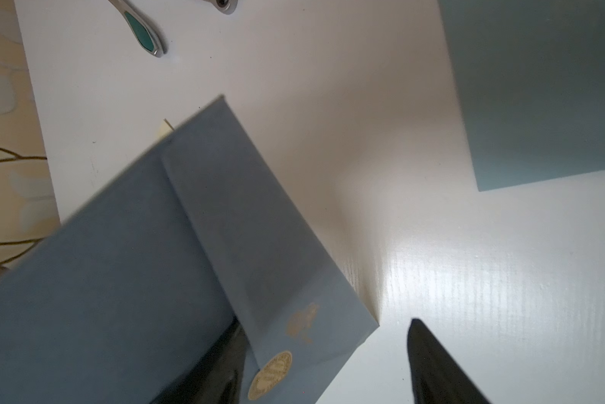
* **axial distance tip to the ratchet handle @ (124, 12) (inches):** 11.3
* **fingertip-to-envelope @ (109, 283) lateral offset (inches):** left by 2.4
* **gripper lateral delta to the ratchet handle @ (124, 12) (inches):** left by 9.2
